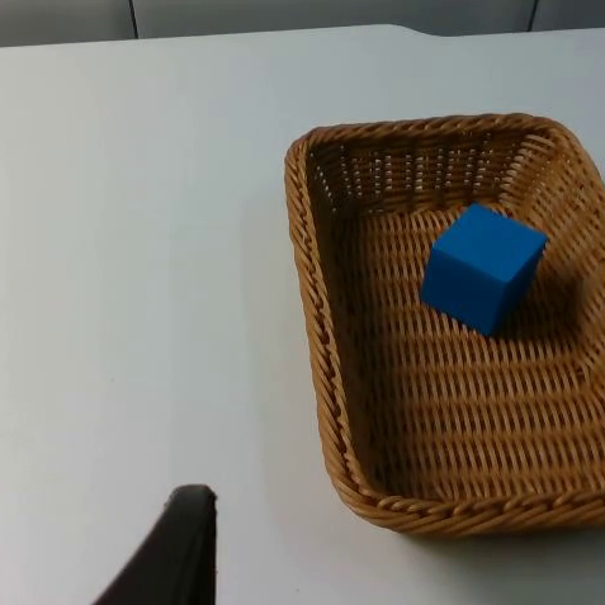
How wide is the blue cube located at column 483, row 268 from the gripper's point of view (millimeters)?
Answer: 66
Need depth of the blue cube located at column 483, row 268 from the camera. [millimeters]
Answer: 458
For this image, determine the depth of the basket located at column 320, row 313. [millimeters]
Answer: 439
